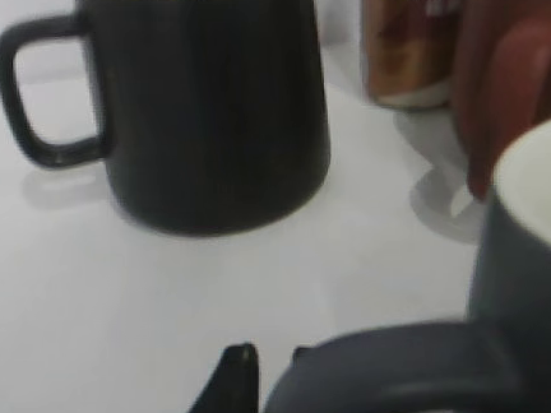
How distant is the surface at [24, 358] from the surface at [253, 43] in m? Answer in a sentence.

The Euclidean distance from the surface at [253, 43] to the surface at [24, 358] measures 0.117 m.

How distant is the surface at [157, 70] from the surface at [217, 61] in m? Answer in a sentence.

The Euclidean distance from the surface at [217, 61] to the surface at [157, 70] measures 0.019 m.

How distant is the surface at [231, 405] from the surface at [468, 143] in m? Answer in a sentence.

The Euclidean distance from the surface at [468, 143] to the surface at [231, 405] measures 0.169 m.

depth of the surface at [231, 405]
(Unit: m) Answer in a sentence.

The depth of the surface at [231, 405] is 0.093 m.

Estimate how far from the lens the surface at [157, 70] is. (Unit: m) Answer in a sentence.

Seen from the camera, the surface at [157, 70] lies at a depth of 0.196 m.

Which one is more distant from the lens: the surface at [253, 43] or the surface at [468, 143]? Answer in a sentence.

Checking the surface at [253, 43] against the surface at [468, 143], the farther from the camera turns out to be the surface at [468, 143].

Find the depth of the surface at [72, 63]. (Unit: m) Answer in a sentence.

The camera sees the surface at [72, 63] at a depth of 0.374 m.

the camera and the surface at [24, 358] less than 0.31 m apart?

Yes.

